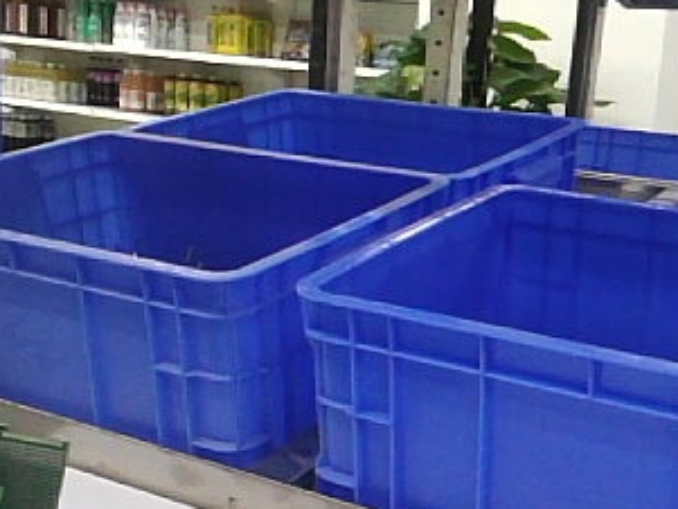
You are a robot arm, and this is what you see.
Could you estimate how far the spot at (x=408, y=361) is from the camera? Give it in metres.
0.684 metres
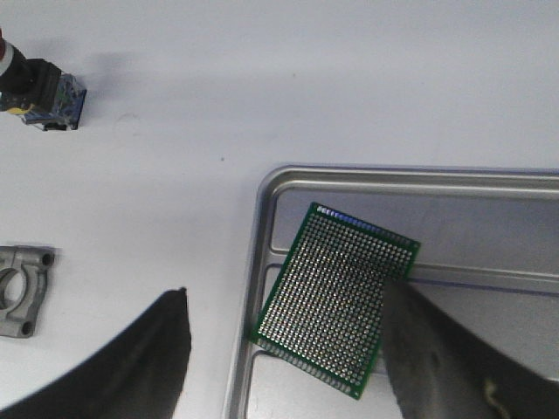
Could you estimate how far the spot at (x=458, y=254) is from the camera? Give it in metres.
0.212 metres
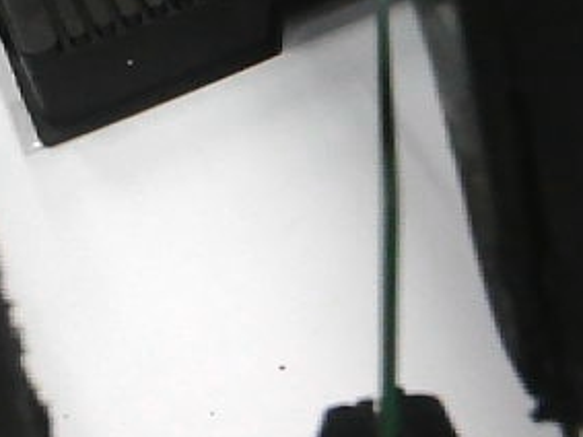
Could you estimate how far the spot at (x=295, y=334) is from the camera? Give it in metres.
0.326 metres
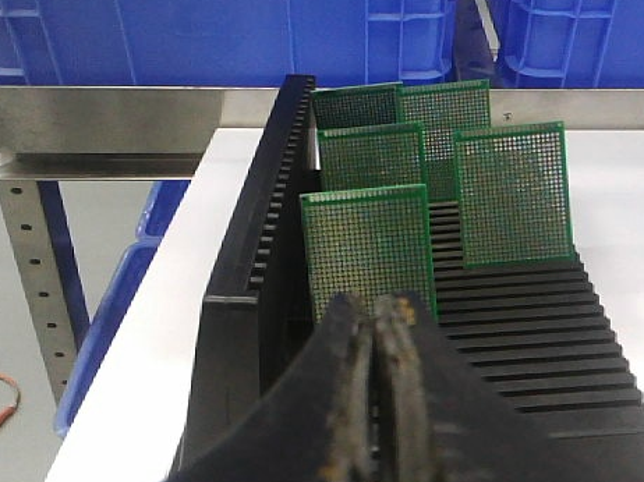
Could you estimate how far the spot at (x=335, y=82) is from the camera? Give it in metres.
0.598 metres
